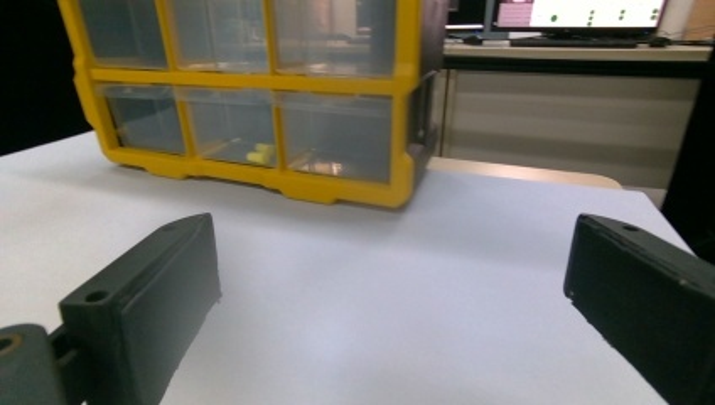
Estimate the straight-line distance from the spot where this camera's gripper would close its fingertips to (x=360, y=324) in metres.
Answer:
0.128

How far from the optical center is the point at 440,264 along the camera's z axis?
27.3 centimetres

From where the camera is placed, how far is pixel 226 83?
35.6 cm

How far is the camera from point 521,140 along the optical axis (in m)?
1.483

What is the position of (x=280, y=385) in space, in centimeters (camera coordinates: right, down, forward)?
(-3.9, 9.3, 18.5)

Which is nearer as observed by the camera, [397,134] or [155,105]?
[397,134]

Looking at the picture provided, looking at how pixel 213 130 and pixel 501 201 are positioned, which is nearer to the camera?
pixel 501 201

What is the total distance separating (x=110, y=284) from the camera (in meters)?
0.063

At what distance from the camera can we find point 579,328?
214 mm

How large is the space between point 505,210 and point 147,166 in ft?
1.319

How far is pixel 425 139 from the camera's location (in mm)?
375

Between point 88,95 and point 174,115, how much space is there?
0.376ft

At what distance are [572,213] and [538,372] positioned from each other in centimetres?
19.5

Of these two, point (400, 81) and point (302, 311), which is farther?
point (400, 81)

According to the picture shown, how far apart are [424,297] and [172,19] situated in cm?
35.1

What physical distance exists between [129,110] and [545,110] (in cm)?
141.4

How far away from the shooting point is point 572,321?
0.717 ft

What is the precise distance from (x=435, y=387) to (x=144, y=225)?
285 millimetres

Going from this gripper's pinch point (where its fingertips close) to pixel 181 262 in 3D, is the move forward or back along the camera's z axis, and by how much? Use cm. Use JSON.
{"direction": "back", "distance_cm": 3.6}

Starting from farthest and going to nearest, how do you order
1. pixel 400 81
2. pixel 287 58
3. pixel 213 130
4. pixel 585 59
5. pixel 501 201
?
pixel 585 59
pixel 213 130
pixel 501 201
pixel 287 58
pixel 400 81

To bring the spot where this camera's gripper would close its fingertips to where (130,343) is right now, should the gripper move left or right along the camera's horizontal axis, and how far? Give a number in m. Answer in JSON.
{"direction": "left", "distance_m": 0.047}

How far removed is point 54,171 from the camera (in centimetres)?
45.1

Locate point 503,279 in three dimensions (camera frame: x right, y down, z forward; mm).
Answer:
(102, 54, 256)

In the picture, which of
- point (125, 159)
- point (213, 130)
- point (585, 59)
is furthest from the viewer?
point (585, 59)

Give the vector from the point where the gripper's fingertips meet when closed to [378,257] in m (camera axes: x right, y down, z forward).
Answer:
(0.008, 0.036, 0.169)

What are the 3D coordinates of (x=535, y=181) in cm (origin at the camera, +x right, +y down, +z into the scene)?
(19.5, -2.2, 39.9)

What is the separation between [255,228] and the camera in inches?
12.68
